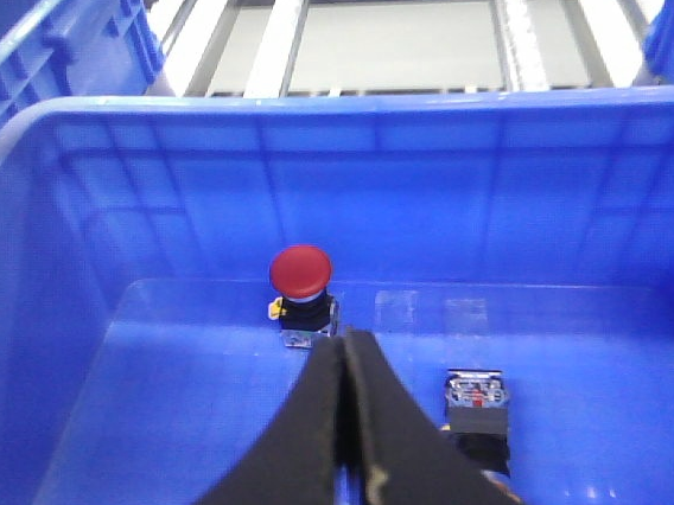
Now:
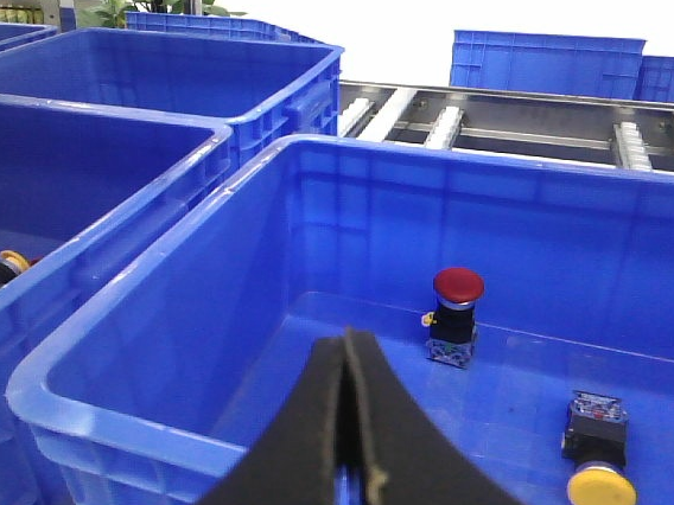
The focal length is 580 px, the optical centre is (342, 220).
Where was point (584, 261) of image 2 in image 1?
[448, 205]
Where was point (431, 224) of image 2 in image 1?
[258, 191]
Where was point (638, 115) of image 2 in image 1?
out of view
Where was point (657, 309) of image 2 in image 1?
[537, 241]
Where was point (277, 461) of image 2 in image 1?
on the gripper
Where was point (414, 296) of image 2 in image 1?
[263, 266]
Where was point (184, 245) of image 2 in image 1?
out of view
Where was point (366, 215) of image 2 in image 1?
[173, 190]
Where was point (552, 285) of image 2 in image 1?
[416, 234]
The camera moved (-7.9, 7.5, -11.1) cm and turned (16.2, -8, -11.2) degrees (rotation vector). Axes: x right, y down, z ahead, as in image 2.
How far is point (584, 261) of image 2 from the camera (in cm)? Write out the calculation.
Same point in image 1: (448, 205)
Lens distortion: small
Without the rotation = (448, 205) rotated by (-16.2, 8, 11.2) degrees = (525, 406)
Parallax in y = 406 - 261 = 145 px
Pixels from centre = 406 - 220 = 186 px
Depth = (focal length * move down - pixels from centre * move ahead) / parallax = (580 * 7.5 - 186 * (-11.1)) / 145 = (4350 - (-2064.6)) / 145 = 6414.6 / 145 = 44.2 cm
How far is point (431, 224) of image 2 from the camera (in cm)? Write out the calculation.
Same point in image 1: (258, 191)
Lens distortion: small
Without the rotation = (258, 191) rotated by (-16.2, 8, 11.2) degrees = (330, 348)
Parallax in y = 348 - 224 = 124 px
Pixels from centre = 348 - 220 = 128 px
Depth = (focal length * move down - pixels from centre * move ahead) / parallax = (580 * 7.5 - 128 * (-11.1)) / 124 = (4350 - (-1420.8)) / 124 = 5770.8 / 124 = 46.5 cm
